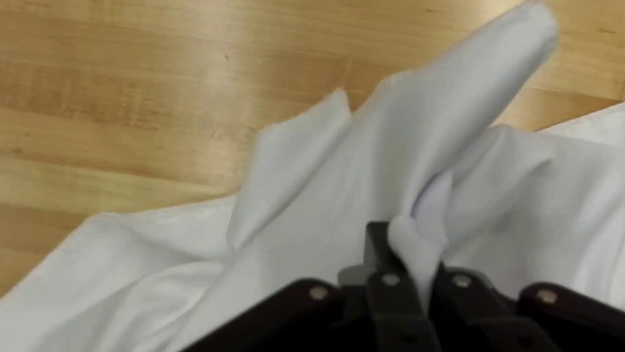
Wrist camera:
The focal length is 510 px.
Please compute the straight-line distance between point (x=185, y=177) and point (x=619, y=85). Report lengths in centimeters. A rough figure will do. 24
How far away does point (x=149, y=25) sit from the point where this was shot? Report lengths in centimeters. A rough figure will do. 28
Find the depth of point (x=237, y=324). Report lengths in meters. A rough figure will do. 0.10
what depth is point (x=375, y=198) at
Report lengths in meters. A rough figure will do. 0.17
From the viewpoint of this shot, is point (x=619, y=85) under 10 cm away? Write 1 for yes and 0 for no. 0
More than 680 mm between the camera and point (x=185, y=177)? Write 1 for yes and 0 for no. 0
